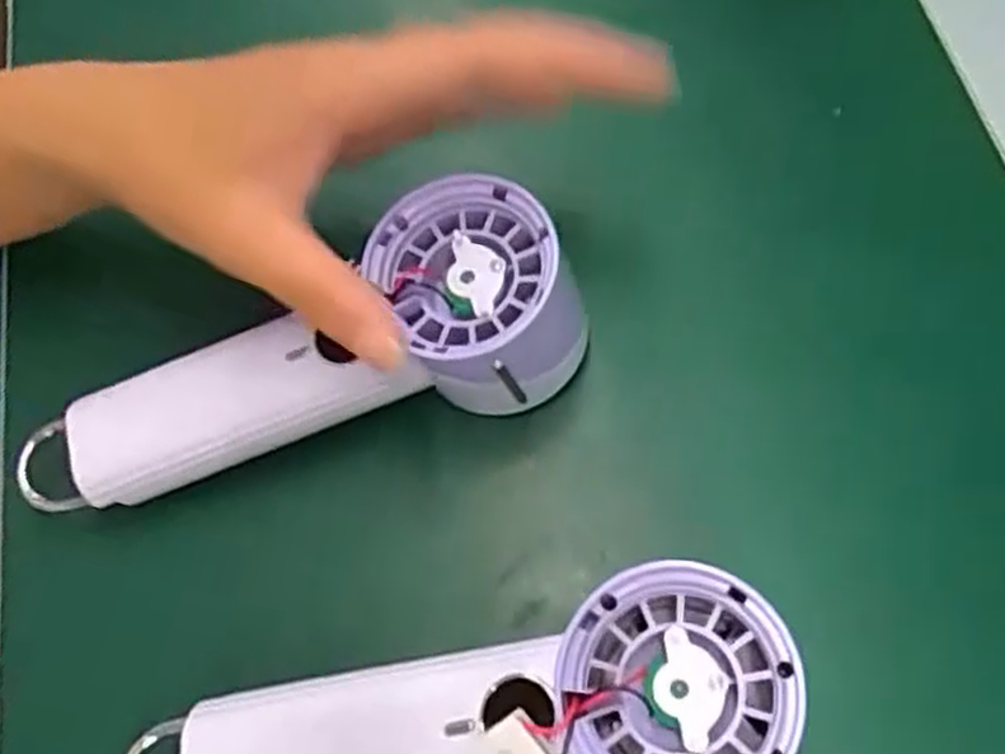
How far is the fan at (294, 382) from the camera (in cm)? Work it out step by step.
Edges: (16, 466), (576, 280)
True span ≈ 20.2 cm
Apparent span = √((576 − 16)² + (466 − 280)²) = 590 px
Focal length ≈ 900 px
Depth = focal length × true span ÷ apparent span = 900 × 20.2 ÷ 590 = 30.8 cm
